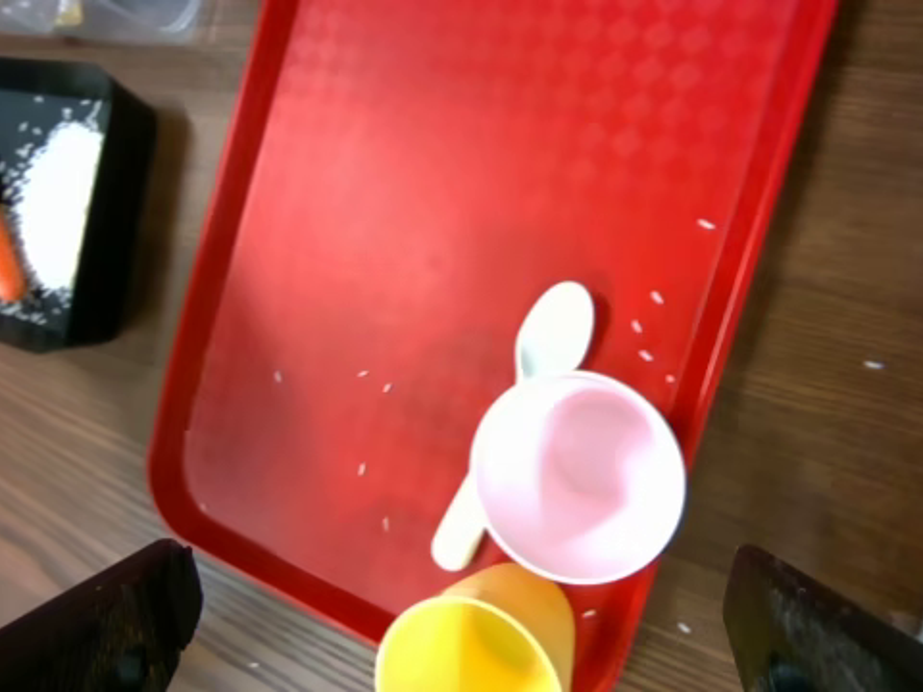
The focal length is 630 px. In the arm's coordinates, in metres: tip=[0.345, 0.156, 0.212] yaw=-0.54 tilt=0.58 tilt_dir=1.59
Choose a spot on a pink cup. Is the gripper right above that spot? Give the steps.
Pink cup: pixel (573, 452)
Going straight down, the gripper lands at: (603, 442)
Offset right in the image: about -0.014 m
Offset up in the image: about -0.005 m
Image right, in the arm's axes = (cos(yaw), sin(yaw)) = (cos(-0.54), sin(-0.54)) = (0.858, -0.514)
Image up, in the arm's axes = (-sin(yaw), cos(yaw)) = (0.514, 0.858)
Move = offset right * image right + offset up * image up = -0.014 * (0.858, -0.514) + (-0.005) * (0.514, 0.858) = (-0.015, 0.003) m
New position = tip + move = (0.345, 0.156) + (-0.015, 0.003) = (0.330, 0.159) m
Distance to move = sqrt((-0.015)^2 + 0.003^2) = 0.015 m
Lined up (within 0.02 m)? 0.015 < 0.02, so yes
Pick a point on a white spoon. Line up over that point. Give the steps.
White spoon: pixel (558, 327)
Going straight down, the gripper lands at: (603, 442)
Offset right in the image: about -0.020 m
Offset up in the image: about 0.055 m
Image right, in the arm's axes = (cos(yaw), sin(yaw)) = (cos(-0.54), sin(-0.54)) = (0.858, -0.514)
Image up, in the arm's axes = (-sin(yaw), cos(yaw)) = (0.514, 0.858)
Move = offset right * image right + offset up * image up = -0.020 * (0.858, -0.514) + 0.055 * (0.514, 0.858) = (0.011, 0.057) m
New position = tip + move = (0.345, 0.156) + (0.011, 0.057) = (0.356, 0.213) m
Distance to move = sqrt(0.011^2 + 0.057^2) = 0.058 m
Already lined up (within 0.02 m)? 0.058 >= 0.02, so no
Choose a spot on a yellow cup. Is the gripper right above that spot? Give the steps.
Yellow cup: pixel (481, 641)
Going straight down, the gripper lands at: (603, 442)
Offset right in the image: about -0.061 m
Offset up in the image: about -0.103 m
Image right, in the arm's axes = (cos(yaw), sin(yaw)) = (cos(-0.54), sin(-0.54)) = (0.858, -0.514)
Image up, in the arm's axes = (-sin(yaw), cos(yaw)) = (0.514, 0.858)
Move = offset right * image right + offset up * image up = -0.061 * (0.858, -0.514) + (-0.103) * (0.514, 0.858) = (-0.105, -0.057) m
New position = tip + move = (0.345, 0.156) + (-0.105, -0.057) = (0.240, 0.099) m
Distance to move = sqrt((-0.105)^2 + (-0.057)^2) = 0.119 m
Lined up (within 0.02 m)? 0.119 >= 0.02, so no
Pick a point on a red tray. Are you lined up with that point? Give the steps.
Red tray: pixel (489, 150)
Going straight down, the gripper lands at: (603, 442)
Offset right in the image: about -0.058 m
Offset up in the image: about 0.149 m
Image right, in the arm's axes = (cos(yaw), sin(yaw)) = (cos(-0.54), sin(-0.54)) = (0.858, -0.514)
Image up, in the arm's axes = (-sin(yaw), cos(yaw)) = (0.514, 0.858)
Move = offset right * image right + offset up * image up = -0.058 * (0.858, -0.514) + 0.149 * (0.514, 0.858) = (0.027, 0.158) m
New position = tip + move = (0.345, 0.156) + (0.027, 0.158) = (0.372, 0.314) m
Distance to move = sqrt(0.027^2 + 0.158^2) = 0.160 m
Lined up (within 0.02 m)? 0.160 >= 0.02, so no
